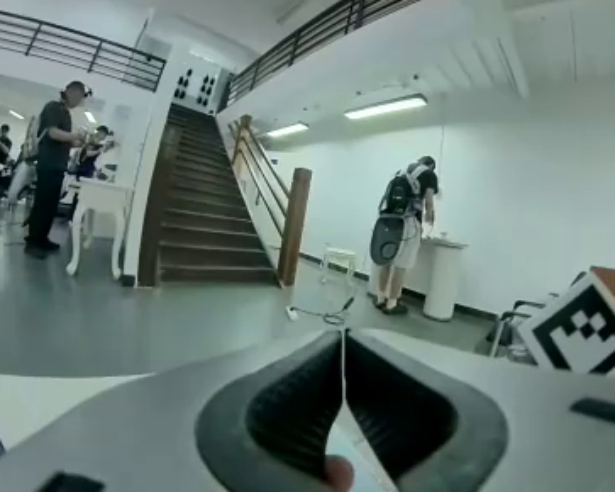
Query: Tell which is farther away: pixel (449, 162) or pixel (139, 272).
Options: pixel (139, 272) | pixel (449, 162)
Result: pixel (449, 162)
Query: How far away does pixel (405, 121) sit from the point where this was shot?
Options: 1.20 m | 1.89 m | 2.97 m
Result: 2.97 m
Query: I wonder if pixel (488, 168) is further away from the camera than pixel (236, 4).
Options: No | Yes
Result: No
Query: which of pixel (253, 104) and pixel (273, 0) does the camera see from farther away
Options: pixel (273, 0) | pixel (253, 104)
Result: pixel (273, 0)
